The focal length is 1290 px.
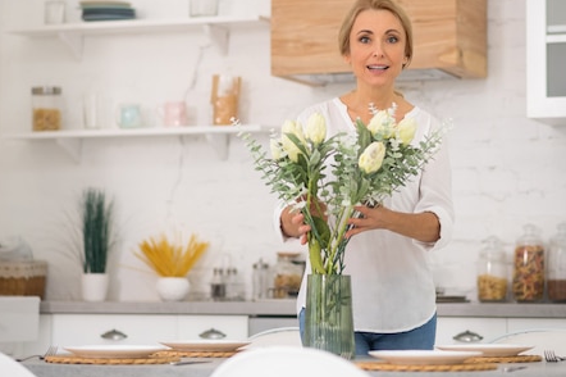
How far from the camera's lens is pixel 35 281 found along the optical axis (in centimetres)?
534

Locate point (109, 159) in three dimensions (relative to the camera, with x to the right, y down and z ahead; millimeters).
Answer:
(-739, -123, 5503)

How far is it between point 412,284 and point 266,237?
2369 millimetres

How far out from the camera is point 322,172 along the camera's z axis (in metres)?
2.71

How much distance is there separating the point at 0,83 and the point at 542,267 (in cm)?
251

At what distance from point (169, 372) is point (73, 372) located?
0.67 feet

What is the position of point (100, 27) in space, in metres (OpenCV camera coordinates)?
(-0.75, -0.66, 5.29)

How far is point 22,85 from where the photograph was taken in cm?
564

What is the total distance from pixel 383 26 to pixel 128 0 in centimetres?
285

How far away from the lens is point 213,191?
5324 millimetres

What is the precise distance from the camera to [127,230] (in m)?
5.44

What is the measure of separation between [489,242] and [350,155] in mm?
2433

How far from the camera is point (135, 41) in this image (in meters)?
5.48

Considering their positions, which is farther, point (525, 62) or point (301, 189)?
point (525, 62)

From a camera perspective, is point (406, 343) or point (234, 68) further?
point (234, 68)

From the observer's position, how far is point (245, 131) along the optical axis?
510cm

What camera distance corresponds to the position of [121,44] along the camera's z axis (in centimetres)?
550

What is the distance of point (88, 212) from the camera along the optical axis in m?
5.34

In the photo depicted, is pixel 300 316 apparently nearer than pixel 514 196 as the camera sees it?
Yes

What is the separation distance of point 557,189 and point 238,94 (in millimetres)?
1322

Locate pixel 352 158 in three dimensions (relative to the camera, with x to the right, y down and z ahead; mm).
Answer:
(132, -57, 2446)
